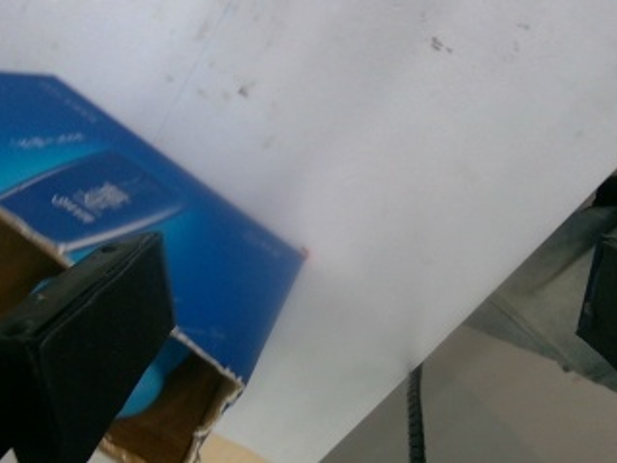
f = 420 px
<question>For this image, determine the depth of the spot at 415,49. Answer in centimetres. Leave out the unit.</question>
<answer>29.1</answer>
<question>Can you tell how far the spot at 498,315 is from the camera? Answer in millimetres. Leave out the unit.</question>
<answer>483</answer>
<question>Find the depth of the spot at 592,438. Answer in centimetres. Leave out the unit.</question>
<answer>111.3</answer>
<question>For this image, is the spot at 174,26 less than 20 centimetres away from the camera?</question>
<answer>no</answer>
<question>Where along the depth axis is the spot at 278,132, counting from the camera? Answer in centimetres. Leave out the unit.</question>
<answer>32.6</answer>
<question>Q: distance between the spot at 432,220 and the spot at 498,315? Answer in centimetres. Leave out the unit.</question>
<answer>22.6</answer>
